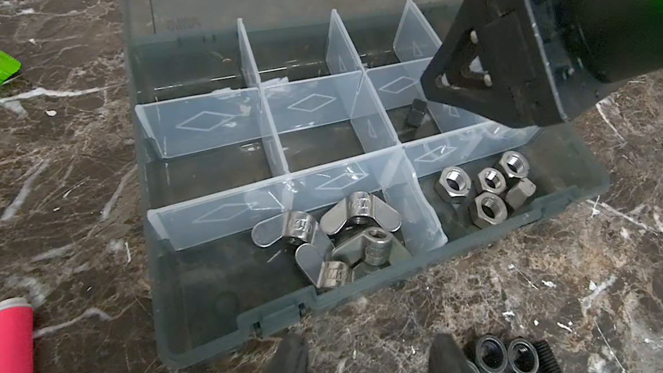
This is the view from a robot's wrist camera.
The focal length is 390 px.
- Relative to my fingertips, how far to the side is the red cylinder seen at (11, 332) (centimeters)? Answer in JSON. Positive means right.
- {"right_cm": -17.7}
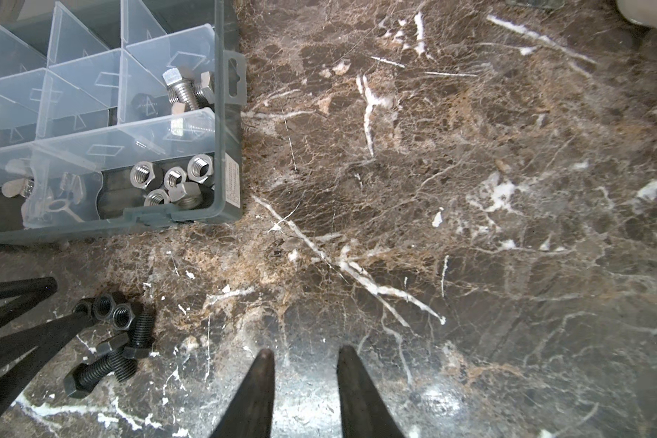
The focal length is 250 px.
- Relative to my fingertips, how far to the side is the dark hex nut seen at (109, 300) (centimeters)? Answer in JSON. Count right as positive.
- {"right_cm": -17.0}
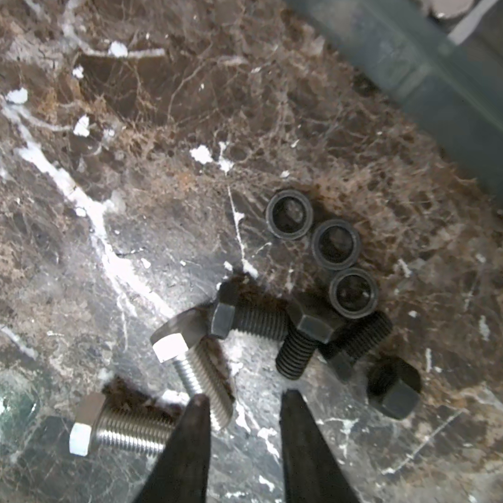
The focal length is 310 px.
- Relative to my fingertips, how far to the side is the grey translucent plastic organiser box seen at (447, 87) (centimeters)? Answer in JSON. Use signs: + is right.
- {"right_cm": 6.3}
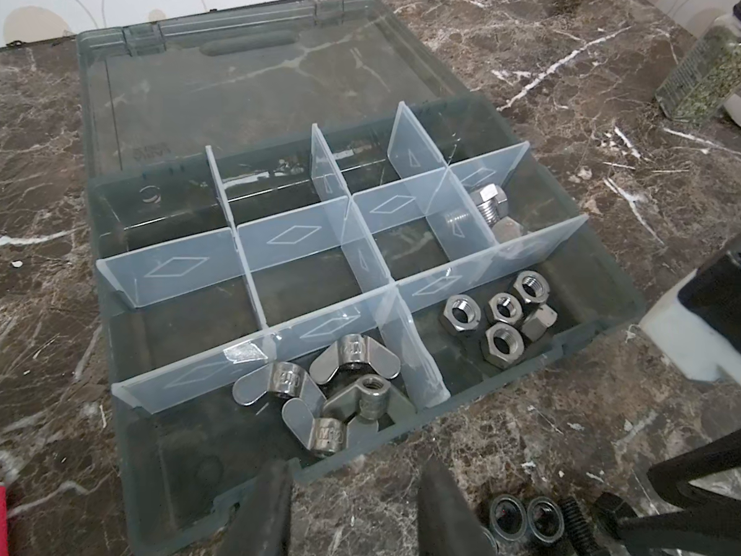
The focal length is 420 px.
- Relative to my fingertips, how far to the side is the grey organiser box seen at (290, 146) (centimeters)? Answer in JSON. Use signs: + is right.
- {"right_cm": -4.2}
